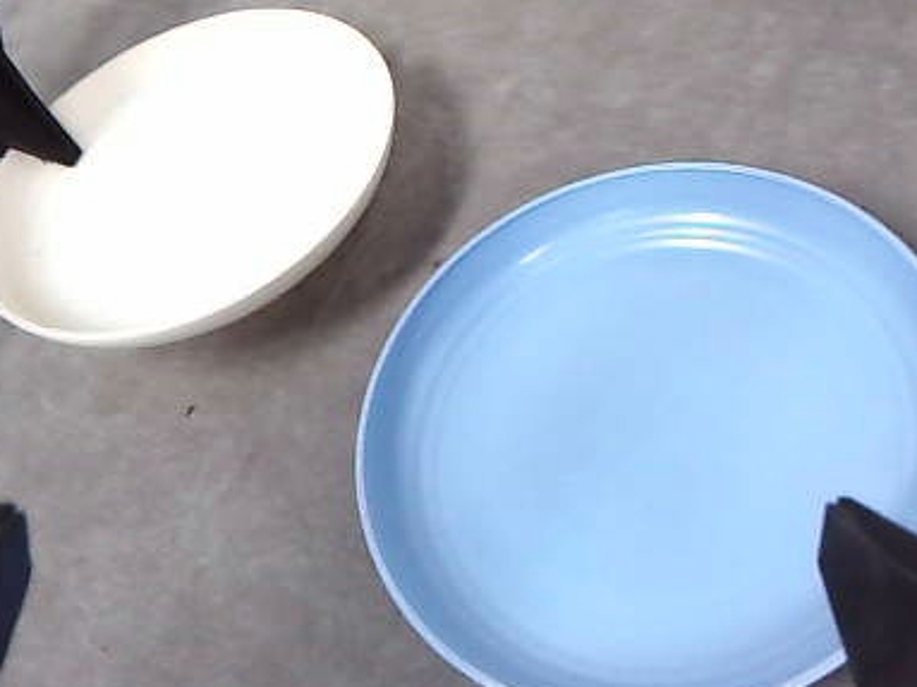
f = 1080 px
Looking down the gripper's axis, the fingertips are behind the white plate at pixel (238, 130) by 16 inches.
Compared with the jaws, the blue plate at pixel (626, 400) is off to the right.
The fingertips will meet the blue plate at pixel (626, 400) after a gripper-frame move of 3 inches right, 4 inches down and 9 inches forward.
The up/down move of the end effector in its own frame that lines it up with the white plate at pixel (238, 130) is 2 inches down.
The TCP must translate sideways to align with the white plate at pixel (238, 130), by 3 inches left.
